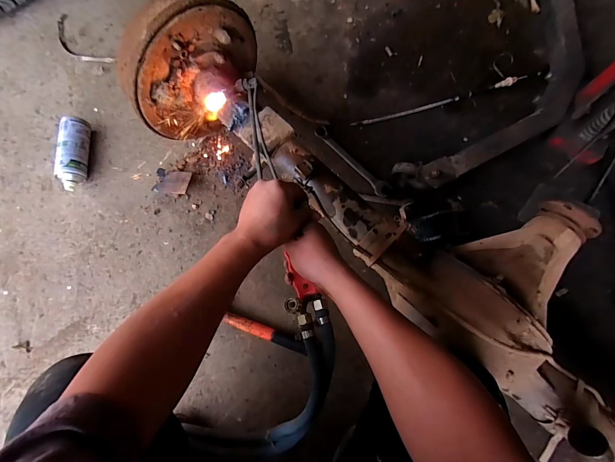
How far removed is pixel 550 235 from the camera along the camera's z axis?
52.5 centimetres

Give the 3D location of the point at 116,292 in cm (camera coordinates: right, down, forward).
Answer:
(-45.6, 14.7, 73.5)

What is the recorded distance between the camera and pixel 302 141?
2.694 ft

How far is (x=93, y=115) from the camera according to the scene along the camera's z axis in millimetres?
835

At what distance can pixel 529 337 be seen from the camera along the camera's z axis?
430mm

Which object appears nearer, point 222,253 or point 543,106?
point 222,253

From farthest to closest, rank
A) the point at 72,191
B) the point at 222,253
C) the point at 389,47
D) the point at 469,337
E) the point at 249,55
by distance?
1. the point at 389,47
2. the point at 72,191
3. the point at 249,55
4. the point at 469,337
5. the point at 222,253

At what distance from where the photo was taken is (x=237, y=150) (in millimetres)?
806

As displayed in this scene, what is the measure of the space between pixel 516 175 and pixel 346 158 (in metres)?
0.403

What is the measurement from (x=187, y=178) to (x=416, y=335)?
2.117ft

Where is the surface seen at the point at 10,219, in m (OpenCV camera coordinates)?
(-0.742, -0.028, 0.770)

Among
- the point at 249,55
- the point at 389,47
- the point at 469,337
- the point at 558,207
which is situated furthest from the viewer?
the point at 389,47

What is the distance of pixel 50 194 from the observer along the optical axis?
0.786m

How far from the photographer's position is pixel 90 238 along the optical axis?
30.05 inches

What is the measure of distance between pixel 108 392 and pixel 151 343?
4.9 cm

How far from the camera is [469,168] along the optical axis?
70.7 centimetres

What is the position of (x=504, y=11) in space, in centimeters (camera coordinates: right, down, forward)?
(55.2, -61.5, 86.2)

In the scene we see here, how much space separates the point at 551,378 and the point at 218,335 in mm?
624

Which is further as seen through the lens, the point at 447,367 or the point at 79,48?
the point at 79,48

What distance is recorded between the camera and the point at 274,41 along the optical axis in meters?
0.874

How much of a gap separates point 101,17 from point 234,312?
36.61 inches

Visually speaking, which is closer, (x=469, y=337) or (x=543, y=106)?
(x=469, y=337)

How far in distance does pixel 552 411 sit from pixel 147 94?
2.881 ft
